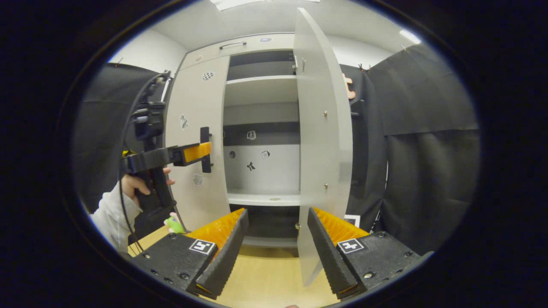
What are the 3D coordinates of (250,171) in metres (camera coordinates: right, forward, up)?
(-0.127, 0.691, -0.081)

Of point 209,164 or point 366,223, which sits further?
point 366,223

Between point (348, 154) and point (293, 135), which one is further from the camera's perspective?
point (293, 135)

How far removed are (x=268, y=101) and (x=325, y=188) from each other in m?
0.564

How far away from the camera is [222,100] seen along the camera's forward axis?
0.378m

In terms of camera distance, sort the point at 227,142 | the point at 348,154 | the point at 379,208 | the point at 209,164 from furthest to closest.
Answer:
the point at 379,208 → the point at 227,142 → the point at 209,164 → the point at 348,154

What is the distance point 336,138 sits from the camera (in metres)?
0.127

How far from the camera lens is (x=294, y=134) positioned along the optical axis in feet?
2.080

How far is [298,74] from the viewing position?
32.3cm

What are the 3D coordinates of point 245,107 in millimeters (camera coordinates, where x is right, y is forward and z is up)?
(-148, 644, 290)

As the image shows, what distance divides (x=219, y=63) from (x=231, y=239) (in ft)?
1.880

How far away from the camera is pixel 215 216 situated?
425 mm

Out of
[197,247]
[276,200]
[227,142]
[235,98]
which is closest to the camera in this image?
[197,247]

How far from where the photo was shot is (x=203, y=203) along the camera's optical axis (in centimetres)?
41.8

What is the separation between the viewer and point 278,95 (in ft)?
1.719

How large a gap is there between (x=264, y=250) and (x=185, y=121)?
0.735 metres

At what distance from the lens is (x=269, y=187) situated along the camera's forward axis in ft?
2.256

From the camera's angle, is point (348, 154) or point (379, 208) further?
point (379, 208)

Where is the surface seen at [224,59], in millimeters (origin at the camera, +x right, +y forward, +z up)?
(-188, 362, 416)

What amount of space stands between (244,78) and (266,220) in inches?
26.56

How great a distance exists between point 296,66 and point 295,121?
0.320 metres

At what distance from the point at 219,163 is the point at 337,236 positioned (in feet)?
1.255

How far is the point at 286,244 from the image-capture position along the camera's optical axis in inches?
18.16
